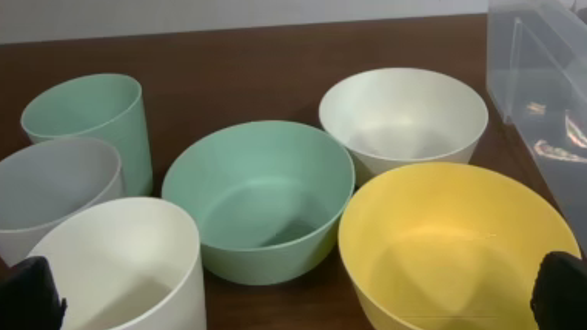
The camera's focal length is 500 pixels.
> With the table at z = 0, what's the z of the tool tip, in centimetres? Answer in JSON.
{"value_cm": 17.0}
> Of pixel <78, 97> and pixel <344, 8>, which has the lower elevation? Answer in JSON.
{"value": "pixel <344, 8>"}
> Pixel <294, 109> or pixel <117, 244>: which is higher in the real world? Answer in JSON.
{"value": "pixel <117, 244>"}
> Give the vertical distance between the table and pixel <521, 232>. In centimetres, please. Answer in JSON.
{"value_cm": 2.6}
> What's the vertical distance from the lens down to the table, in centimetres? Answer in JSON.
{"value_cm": 24.9}
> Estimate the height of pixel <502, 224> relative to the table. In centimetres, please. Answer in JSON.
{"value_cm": 2.2}
